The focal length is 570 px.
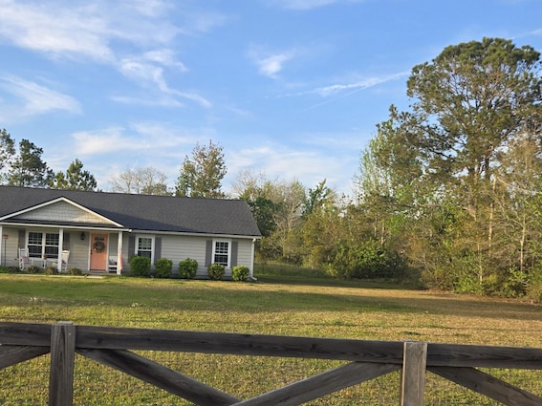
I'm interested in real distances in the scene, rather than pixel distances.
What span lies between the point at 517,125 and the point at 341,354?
35.2 metres

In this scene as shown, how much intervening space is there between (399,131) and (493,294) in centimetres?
1364

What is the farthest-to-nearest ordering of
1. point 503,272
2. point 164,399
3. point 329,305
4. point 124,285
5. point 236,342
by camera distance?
point 503,272
point 124,285
point 329,305
point 164,399
point 236,342

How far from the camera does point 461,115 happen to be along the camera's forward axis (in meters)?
35.7

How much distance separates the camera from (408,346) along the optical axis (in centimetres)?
355

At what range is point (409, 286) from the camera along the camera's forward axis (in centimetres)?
3282

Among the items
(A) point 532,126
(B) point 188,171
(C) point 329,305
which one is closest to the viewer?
(C) point 329,305

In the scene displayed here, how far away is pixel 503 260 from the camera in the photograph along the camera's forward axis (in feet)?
86.1

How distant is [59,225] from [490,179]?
2128 centimetres

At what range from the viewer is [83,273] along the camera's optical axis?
86.7ft

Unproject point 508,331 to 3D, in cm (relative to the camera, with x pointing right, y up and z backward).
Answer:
(548, -300, -1389)

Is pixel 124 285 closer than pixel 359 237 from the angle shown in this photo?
Yes

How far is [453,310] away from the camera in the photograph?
18.9 m

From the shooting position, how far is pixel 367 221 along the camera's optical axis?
1453 inches

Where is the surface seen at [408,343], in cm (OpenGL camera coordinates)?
(82, -85, -352)

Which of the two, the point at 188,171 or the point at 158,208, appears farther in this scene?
the point at 188,171

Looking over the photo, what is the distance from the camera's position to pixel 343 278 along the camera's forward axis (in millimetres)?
34730

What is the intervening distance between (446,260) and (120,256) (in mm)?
16192

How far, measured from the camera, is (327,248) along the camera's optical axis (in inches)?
1414

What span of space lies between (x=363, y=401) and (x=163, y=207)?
25950mm

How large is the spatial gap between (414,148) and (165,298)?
79.7ft

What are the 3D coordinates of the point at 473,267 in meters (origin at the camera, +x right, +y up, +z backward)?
(9.25, -2.99, -27.39)

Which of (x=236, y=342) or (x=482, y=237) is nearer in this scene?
(x=236, y=342)
